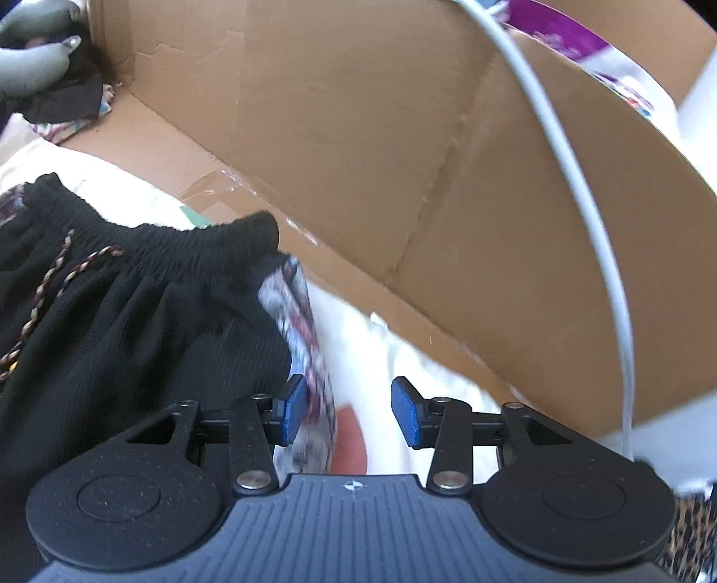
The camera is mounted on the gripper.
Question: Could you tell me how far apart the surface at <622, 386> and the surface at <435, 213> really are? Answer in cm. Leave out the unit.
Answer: 18.4

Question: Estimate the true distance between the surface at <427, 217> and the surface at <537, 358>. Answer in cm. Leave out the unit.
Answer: 13.3

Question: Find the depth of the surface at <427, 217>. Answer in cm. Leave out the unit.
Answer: 21.6

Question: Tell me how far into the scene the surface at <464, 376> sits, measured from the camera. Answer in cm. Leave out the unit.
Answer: 23.1

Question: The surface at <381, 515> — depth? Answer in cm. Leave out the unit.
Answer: 4.7

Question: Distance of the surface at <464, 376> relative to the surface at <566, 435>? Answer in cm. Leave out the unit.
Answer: 16.9

